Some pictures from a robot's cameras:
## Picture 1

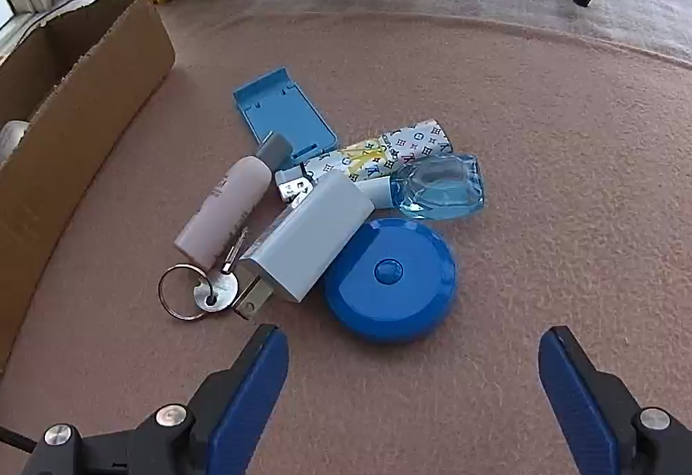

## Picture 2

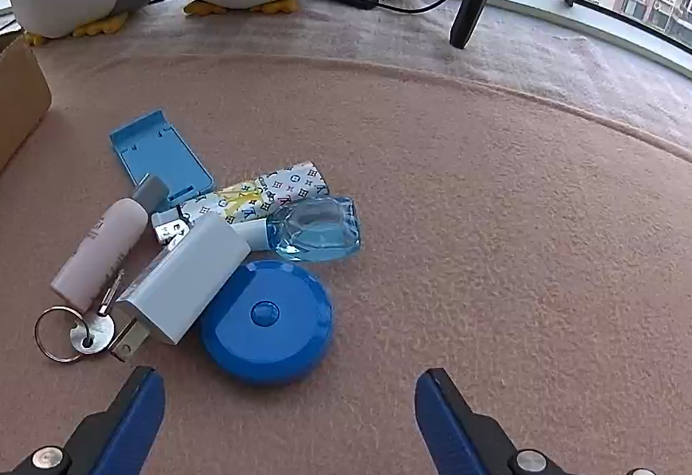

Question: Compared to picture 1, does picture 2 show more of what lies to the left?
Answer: no

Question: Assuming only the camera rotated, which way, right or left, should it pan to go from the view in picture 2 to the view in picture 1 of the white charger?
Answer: left

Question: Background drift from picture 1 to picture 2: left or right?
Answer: left

